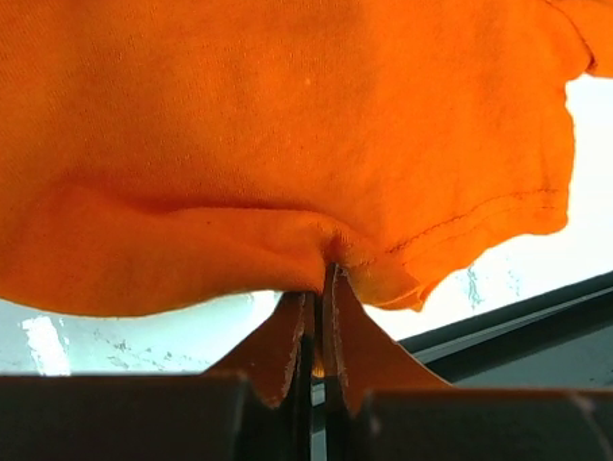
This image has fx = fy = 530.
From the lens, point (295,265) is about 141 mm away.
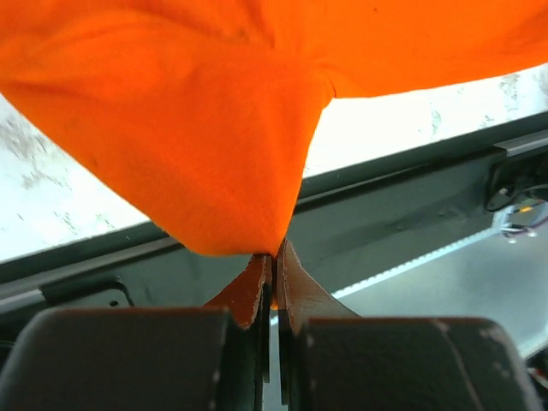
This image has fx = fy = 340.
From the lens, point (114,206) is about 234 mm away.
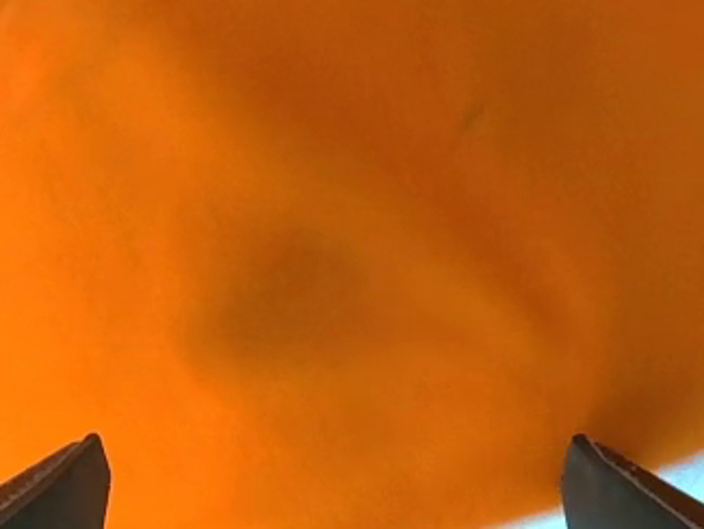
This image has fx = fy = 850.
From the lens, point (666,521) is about 102 mm away.
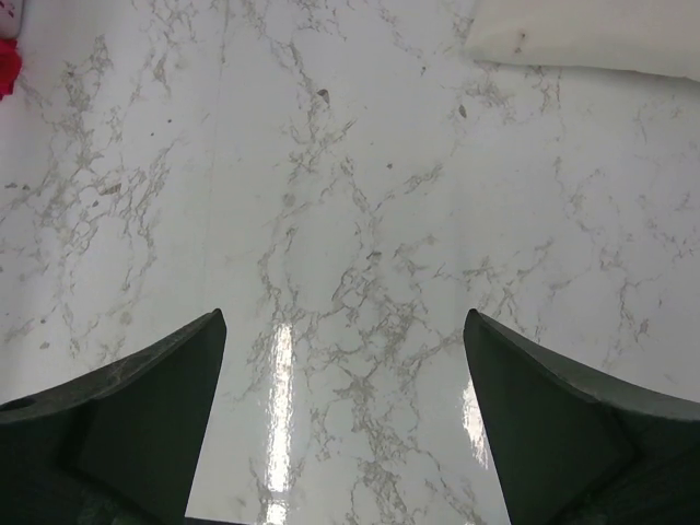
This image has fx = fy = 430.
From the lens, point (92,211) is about 435 mm away.
